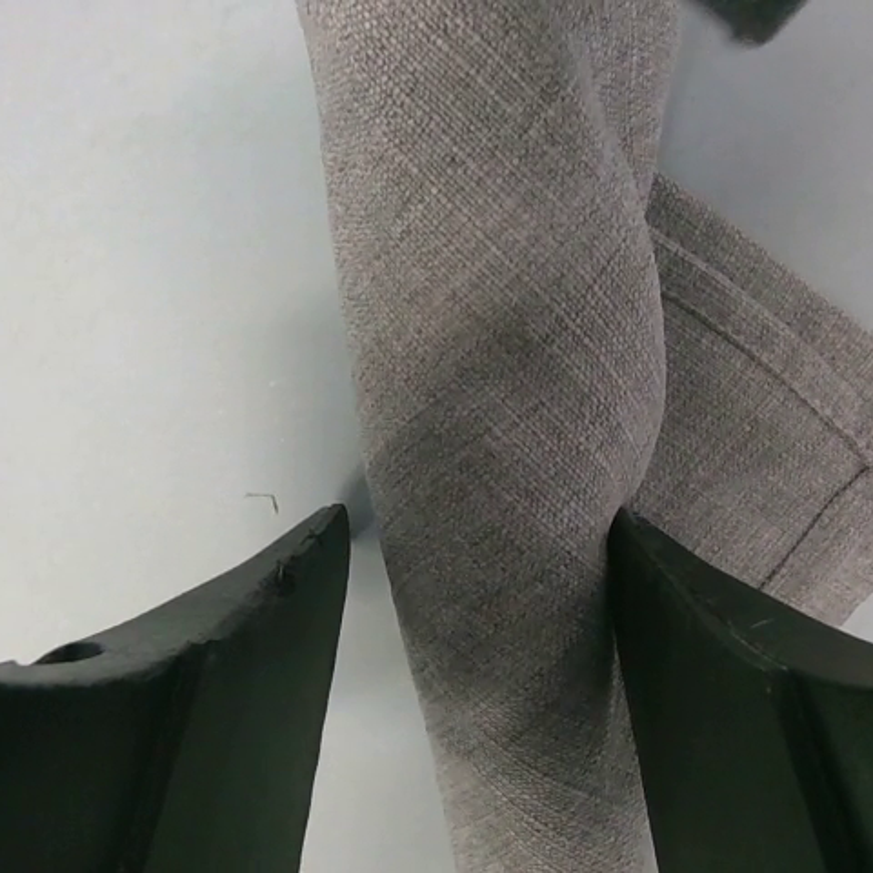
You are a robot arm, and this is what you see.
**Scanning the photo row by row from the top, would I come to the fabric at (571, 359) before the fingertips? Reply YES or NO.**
YES

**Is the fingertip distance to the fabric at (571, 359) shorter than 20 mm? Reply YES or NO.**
NO

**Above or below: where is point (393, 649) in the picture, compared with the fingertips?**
below

